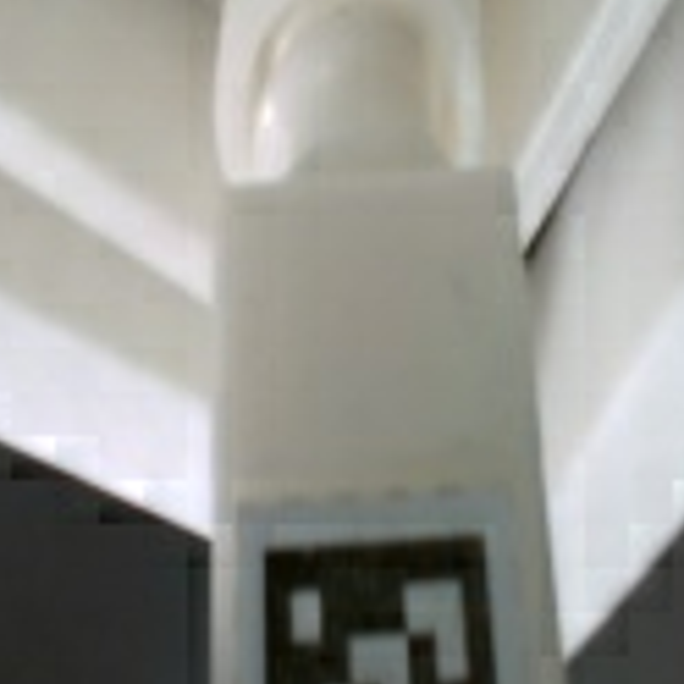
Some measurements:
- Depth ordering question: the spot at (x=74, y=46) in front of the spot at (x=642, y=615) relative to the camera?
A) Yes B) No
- A
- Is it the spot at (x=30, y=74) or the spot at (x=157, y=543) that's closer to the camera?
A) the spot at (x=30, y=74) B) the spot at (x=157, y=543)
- A
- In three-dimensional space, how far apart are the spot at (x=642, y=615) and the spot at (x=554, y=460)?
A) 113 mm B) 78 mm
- B
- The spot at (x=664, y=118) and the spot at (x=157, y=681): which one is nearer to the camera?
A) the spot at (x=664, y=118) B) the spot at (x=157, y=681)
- A
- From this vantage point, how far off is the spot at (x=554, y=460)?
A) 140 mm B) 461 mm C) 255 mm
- A
